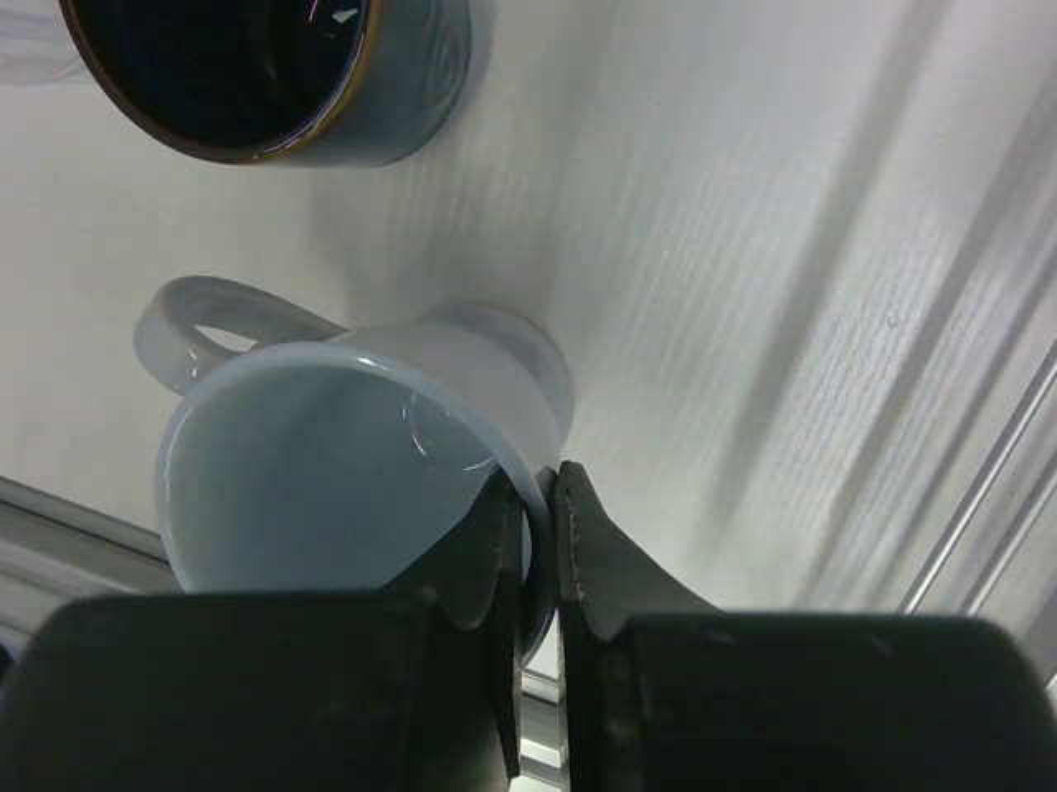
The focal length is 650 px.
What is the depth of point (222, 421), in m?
0.138
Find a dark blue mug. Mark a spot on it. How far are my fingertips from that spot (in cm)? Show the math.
Where the fingertips would meet: pixel (541, 480), depth ~ 14.9 cm
Dark blue mug: pixel (233, 81), depth ~ 15.5 cm
Forward = object depth - fingertip depth = 15.5 - 14.9 = 0.6 cm
Right of the fingertips ~ -7.4 cm
Down from the fingertips ~ -9.6 cm
Straight-line distance = sqrt(forward**2 + right**2 + down**2) = sqrt(0.6**2 + (-7.4)**2 + (-9.6)**2) = 12.1 cm
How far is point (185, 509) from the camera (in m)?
0.138
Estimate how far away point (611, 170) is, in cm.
18.7
